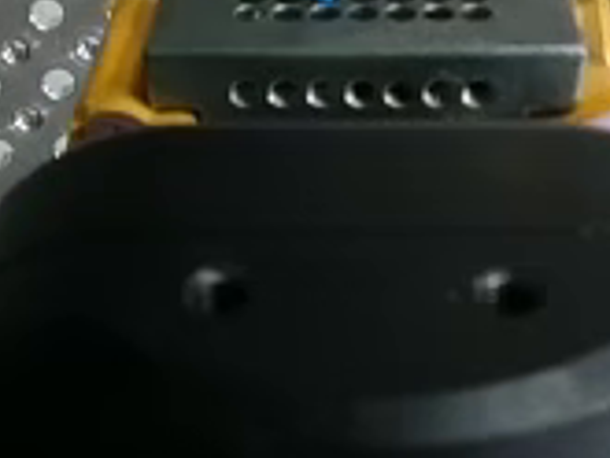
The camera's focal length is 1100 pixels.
how far is point (500, 437) from point (471, 42) in real life
60 millimetres.

Relative to the camera, is point (360, 138) farther off than point (471, 42)? Answer yes or no.
No.

Give the depth of the connector at (356, 35) relative to the camera.
122 millimetres.

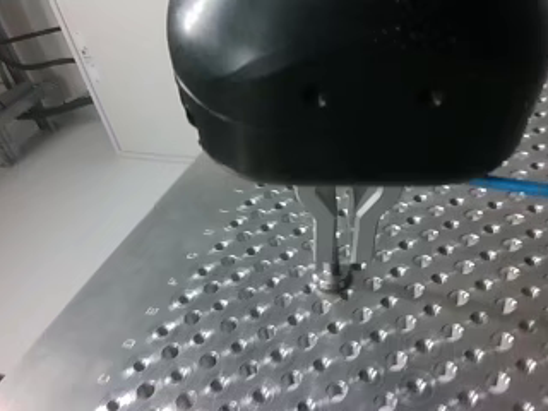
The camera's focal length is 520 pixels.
how far is point (434, 247) from the table at (449, 343) in real life
60 millimetres.

Relative to the camera, is the table at (449, 343) farther off than point (434, 247)? Answer yes or no.
No.

Give the depth of point (165, 257) relative to the camera.
298 millimetres.

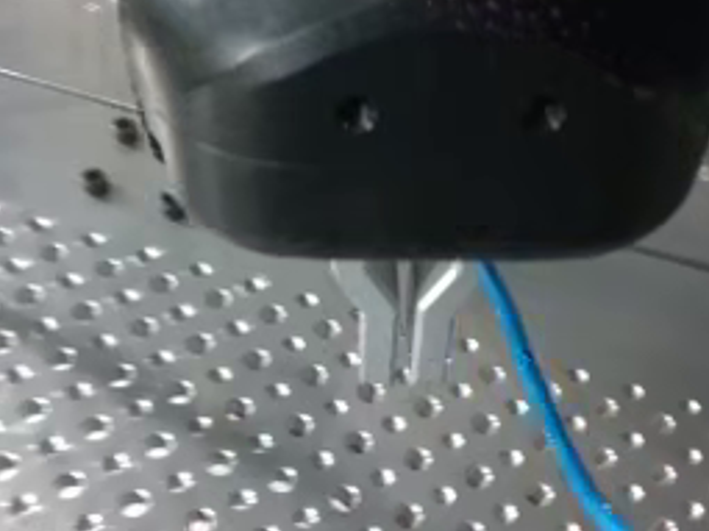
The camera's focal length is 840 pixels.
how far is point (393, 496) from point (332, 232) in real life
186 millimetres.

Give the depth of point (485, 501) relative to the camera.
264 millimetres.

